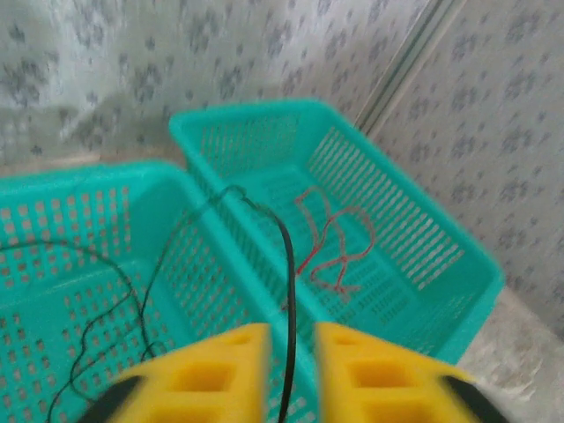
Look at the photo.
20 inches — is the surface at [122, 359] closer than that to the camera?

yes

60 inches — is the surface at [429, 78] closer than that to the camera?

yes

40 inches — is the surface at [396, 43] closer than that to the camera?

yes

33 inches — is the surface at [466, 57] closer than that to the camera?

yes

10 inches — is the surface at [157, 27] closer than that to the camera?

no

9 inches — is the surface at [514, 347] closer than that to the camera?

no

